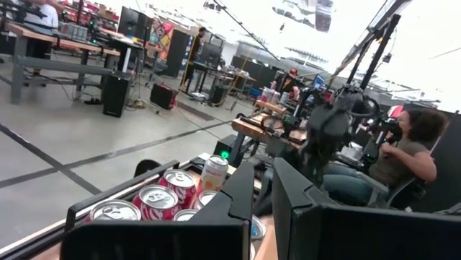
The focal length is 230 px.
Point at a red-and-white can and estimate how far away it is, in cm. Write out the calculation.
Position in the image: (155, 199)
Edges: (133, 202), (177, 202)
Apparent span = 177 - 133 = 44 px
Actual span ~ 5.8 cm
Distance = focal length * actual span / apparent span = 230 * 5.8 / 44 = 30.3 cm
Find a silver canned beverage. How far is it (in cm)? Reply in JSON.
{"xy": [213, 172], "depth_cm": 62.5}
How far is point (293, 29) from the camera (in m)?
5.08
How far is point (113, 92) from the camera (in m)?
3.43
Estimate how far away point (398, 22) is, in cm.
147.3
